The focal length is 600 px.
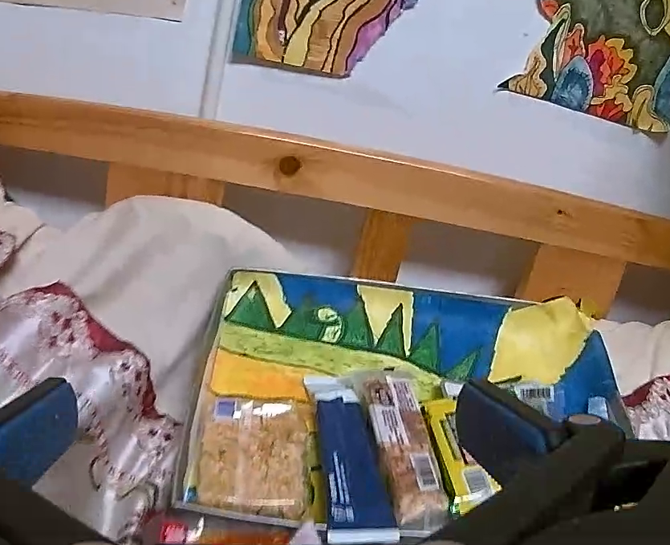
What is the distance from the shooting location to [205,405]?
0.416 metres

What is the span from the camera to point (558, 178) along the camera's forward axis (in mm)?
635

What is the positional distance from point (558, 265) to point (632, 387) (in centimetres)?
15.4

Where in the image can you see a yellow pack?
(452, 446)

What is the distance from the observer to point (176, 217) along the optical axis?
1.685 feet

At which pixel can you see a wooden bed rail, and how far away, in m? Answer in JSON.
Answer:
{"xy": [344, 181], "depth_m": 0.557}

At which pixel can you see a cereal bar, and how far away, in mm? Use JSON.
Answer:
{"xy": [404, 446], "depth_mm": 403}

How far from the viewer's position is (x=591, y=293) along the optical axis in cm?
61.4

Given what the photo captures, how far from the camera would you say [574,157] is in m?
0.627

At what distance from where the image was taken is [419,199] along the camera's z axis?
566 mm

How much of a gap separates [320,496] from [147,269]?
235 millimetres

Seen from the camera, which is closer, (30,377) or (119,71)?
(30,377)

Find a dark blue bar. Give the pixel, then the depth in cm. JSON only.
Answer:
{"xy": [352, 466], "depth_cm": 38.5}

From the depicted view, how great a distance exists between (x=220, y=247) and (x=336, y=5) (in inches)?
10.60

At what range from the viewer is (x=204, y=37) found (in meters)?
0.558

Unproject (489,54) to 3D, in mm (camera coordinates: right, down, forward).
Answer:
(166, -225, 582)

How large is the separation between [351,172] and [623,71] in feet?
1.132

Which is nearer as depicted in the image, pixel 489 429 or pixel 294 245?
pixel 489 429

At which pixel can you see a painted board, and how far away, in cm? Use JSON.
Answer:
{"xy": [392, 326], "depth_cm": 53.4}

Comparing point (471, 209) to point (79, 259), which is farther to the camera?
point (471, 209)

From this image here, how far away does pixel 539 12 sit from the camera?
566 millimetres

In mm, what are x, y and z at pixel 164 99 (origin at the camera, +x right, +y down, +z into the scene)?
(-175, -179, 580)
